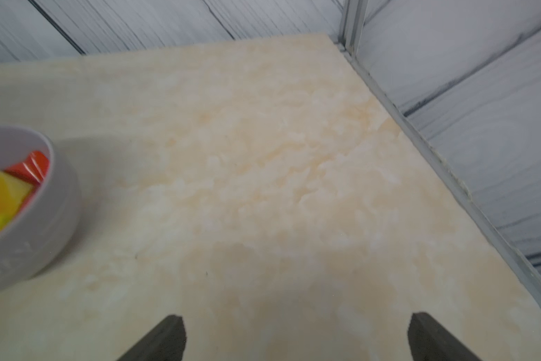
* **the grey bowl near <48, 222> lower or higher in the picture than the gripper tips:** higher
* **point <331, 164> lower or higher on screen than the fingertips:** higher
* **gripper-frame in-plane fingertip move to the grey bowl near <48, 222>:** 15.3 centimeters to the left, then 0.5 centimeters up
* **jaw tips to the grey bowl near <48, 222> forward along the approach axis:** 5.4 centimeters
